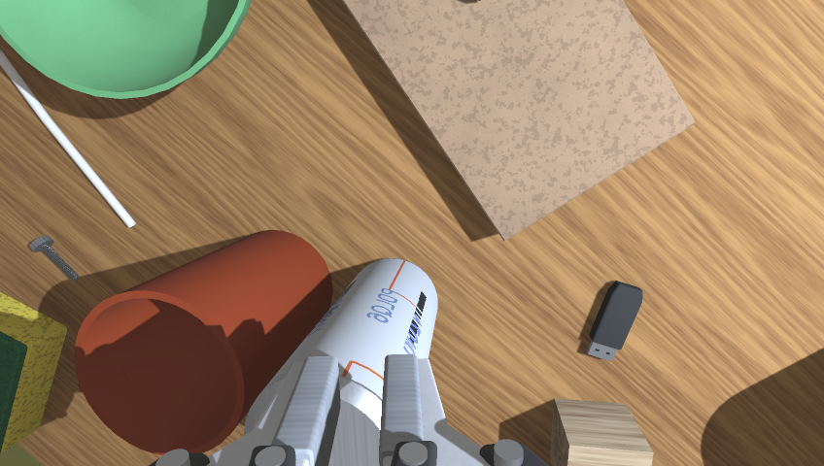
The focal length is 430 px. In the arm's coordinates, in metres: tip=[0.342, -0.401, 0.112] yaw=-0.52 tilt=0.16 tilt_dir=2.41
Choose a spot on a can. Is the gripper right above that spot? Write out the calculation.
Can: pixel (360, 347)
Spot straight below the gripper: (426, 236)
Error right in the picture: about -0.011 m
Error up in the picture: about -0.012 m
Picture right, in the arm's axes = (cos(yaw), sin(yaw)) = (cos(-0.52), sin(-0.52)) = (0.868, -0.497)
Picture up, in the arm's axes = (-sin(yaw), cos(yaw)) = (0.497, 0.868)
Move = error right * picture right + error up * picture up = -0.011 * (0.868, -0.497) + (-0.012) * (0.497, 0.868) = (-0.016, -0.005) m
Goal = tip + move = (0.342, -0.401) + (-0.016, -0.005) = (0.326, -0.406) m
Distance to move = sqrt((-0.016)^2 + (-0.005)^2) = 0.017 m
Lined up (within 0.02 m)? 0.017 < 0.02, so yes
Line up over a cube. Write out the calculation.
Cube: pixel (597, 435)
Spot straight below the gripper: (426, 236)
Error right in the picture: about 0.095 m
Error up in the picture: about -0.099 m
Picture right, in the arm's axes = (cos(yaw), sin(yaw)) = (cos(-0.52), sin(-0.52)) = (0.868, -0.497)
Picture up, in the arm's axes = (-sin(yaw), cos(yaw)) = (0.497, 0.868)
Move = error right * picture right + error up * picture up = 0.095 * (0.868, -0.497) + (-0.099) * (0.497, 0.868) = (0.033, -0.133) m
Goal = tip + move = (0.342, -0.401) + (0.033, -0.133) = (0.375, -0.534) m
Distance to move = sqrt(0.033^2 + (-0.133)^2) = 0.137 m
Lined up before the move (within 0.02 m)? 0.137 >= 0.02, so no
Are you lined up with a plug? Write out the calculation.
Plug: pixel (614, 319)
Spot straight below the gripper: (426, 236)
Error right in the picture: about 0.105 m
Error up in the picture: about -0.042 m
Picture right, in the arm's axes = (cos(yaw), sin(yaw)) = (cos(-0.52), sin(-0.52)) = (0.868, -0.497)
Picture up, in the arm's axes = (-sin(yaw), cos(yaw)) = (0.497, 0.868)
Move = error right * picture right + error up * picture up = 0.105 * (0.868, -0.497) + (-0.042) * (0.497, 0.868) = (0.070, -0.089) m
Goal = tip + move = (0.342, -0.401) + (0.070, -0.089) = (0.412, -0.490) m
Distance to move = sqrt(0.070^2 + (-0.089)^2) = 0.113 m
Lined up (within 0.02 m)? 0.113 >= 0.02, so no
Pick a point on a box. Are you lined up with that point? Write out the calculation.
Box: pixel (527, 93)
Spot straight below the gripper: (426, 236)
Error right in the picture: about 0.052 m
Error up in the picture: about 0.077 m
Picture right, in the arm's axes = (cos(yaw), sin(yaw)) = (cos(-0.52), sin(-0.52)) = (0.868, -0.497)
Picture up, in the arm's axes = (-sin(yaw), cos(yaw)) = (0.497, 0.868)
Move = error right * picture right + error up * picture up = 0.052 * (0.868, -0.497) + 0.077 * (0.497, 0.868) = (0.083, 0.041) m
Goal = tip + move = (0.342, -0.401) + (0.083, 0.041) = (0.425, -0.360) m
Distance to move = sqrt(0.083^2 + 0.041^2) = 0.093 m
Lined up (within 0.02 m)? 0.093 >= 0.02, so no
